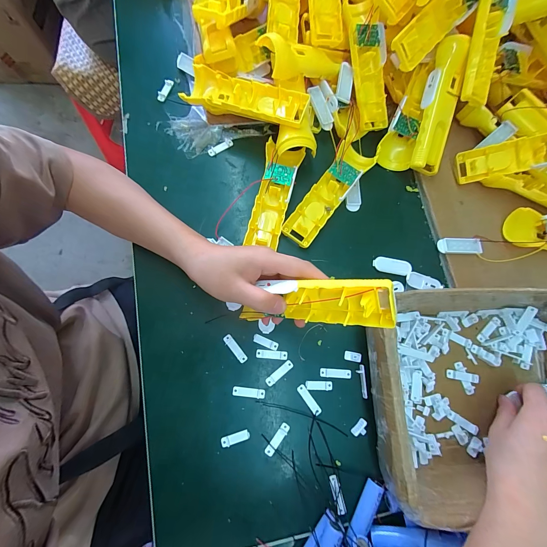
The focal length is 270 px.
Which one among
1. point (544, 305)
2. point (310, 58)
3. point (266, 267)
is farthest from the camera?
point (310, 58)

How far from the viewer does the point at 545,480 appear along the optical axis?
225 millimetres

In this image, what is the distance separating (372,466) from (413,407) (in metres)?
0.079

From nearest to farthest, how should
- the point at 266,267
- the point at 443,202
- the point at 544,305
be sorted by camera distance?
1. the point at 266,267
2. the point at 544,305
3. the point at 443,202

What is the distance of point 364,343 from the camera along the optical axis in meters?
0.336

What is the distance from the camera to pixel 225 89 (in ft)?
1.171

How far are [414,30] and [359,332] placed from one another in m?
0.369

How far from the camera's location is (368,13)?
1.202ft

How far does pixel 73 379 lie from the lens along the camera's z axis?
13.55 inches

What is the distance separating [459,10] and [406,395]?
46.4cm

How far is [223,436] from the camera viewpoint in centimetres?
30.4

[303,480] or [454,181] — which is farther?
[454,181]

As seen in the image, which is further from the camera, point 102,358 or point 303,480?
point 102,358

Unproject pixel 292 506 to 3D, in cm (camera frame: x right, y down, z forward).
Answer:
(2.0, 25.0, 29.4)

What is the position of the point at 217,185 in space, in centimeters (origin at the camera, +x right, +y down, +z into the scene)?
(-7.7, -12.0, 37.3)

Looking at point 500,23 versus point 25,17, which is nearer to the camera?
point 500,23

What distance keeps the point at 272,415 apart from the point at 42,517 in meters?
0.207

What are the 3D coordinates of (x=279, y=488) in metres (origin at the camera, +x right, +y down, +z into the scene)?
(0.006, 0.233, 0.297)

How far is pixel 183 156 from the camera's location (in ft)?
1.241

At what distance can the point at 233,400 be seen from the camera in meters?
0.313

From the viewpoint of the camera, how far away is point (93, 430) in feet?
1.076

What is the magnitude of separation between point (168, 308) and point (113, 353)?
122 mm

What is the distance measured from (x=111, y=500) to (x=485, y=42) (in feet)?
2.444
